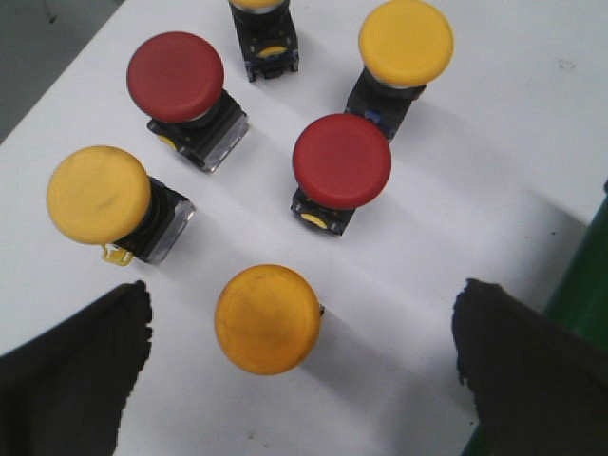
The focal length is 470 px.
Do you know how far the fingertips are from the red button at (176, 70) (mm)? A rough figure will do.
122
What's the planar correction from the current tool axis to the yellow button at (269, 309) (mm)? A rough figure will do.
12 left and 20 down
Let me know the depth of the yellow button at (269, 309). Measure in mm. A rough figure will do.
167
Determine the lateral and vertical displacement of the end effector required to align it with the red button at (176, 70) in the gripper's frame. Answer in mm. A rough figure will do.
49 left and 58 up
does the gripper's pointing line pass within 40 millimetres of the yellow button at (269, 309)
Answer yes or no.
yes
